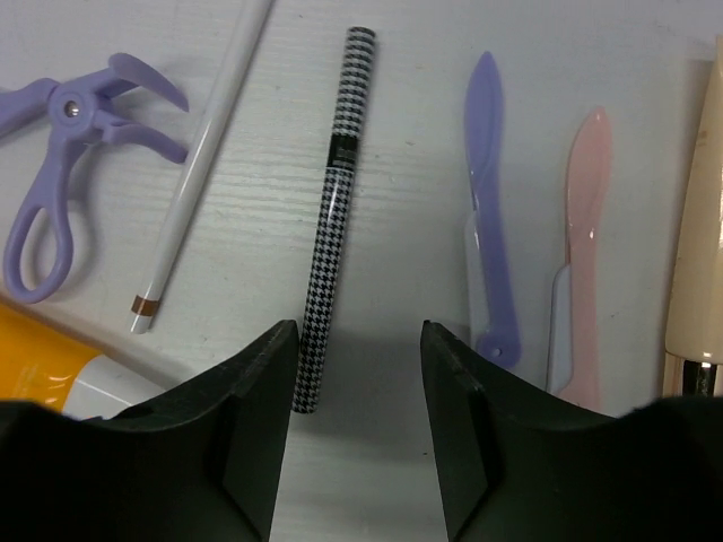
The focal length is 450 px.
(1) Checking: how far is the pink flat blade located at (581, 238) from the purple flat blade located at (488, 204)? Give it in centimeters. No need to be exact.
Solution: 3
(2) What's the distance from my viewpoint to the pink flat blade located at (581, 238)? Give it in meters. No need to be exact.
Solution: 0.15
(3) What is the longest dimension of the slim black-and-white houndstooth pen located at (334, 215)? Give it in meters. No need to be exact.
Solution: 0.13
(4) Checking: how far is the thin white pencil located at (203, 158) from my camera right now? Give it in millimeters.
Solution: 152
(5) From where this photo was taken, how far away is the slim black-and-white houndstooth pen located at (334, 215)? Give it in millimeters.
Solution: 149
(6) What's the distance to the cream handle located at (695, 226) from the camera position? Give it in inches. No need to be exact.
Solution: 5
